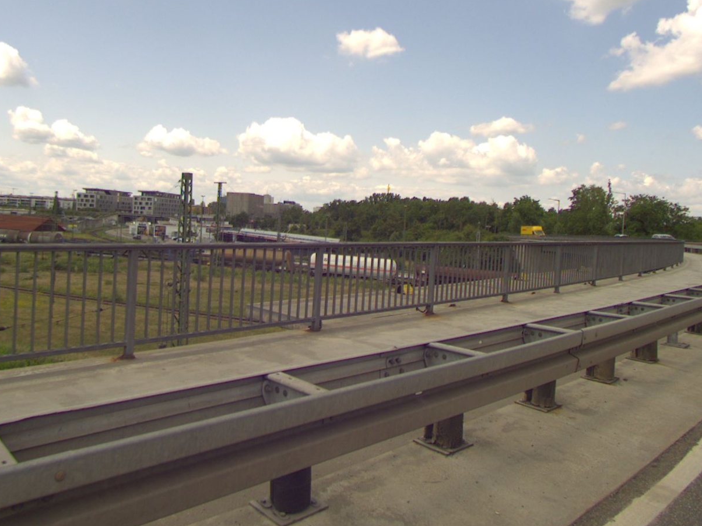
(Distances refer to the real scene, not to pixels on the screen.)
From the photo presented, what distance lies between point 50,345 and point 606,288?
35.3m

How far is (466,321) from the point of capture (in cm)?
795

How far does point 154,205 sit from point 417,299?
16475 millimetres

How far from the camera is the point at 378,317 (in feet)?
25.5

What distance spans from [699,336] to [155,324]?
42930 mm

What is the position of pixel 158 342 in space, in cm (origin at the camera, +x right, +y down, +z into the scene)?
(-1370, 544, 4010)

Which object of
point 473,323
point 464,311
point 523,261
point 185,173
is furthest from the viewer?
point 185,173

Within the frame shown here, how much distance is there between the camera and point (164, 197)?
2377cm

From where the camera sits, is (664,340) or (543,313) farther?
(543,313)

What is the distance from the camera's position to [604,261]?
14400 millimetres

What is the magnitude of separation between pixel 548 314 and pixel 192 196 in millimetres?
19672

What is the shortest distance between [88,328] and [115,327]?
6.63 ft

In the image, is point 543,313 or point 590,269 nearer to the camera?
point 543,313

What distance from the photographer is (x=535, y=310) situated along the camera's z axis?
9386 millimetres

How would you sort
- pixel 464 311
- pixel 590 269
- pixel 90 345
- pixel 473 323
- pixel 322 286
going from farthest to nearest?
pixel 90 345, pixel 590 269, pixel 464 311, pixel 473 323, pixel 322 286

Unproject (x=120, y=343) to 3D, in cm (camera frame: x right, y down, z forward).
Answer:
(-1593, 541, 3883)

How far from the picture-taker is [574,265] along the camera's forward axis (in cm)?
1270

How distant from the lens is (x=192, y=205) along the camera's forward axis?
84.0 ft

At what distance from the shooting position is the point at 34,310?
158 feet

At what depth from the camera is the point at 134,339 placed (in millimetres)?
40537

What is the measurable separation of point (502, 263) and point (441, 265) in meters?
1.99

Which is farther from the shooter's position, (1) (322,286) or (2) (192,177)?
(2) (192,177)

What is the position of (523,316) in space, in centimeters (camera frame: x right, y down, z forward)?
(245, 72, 883)
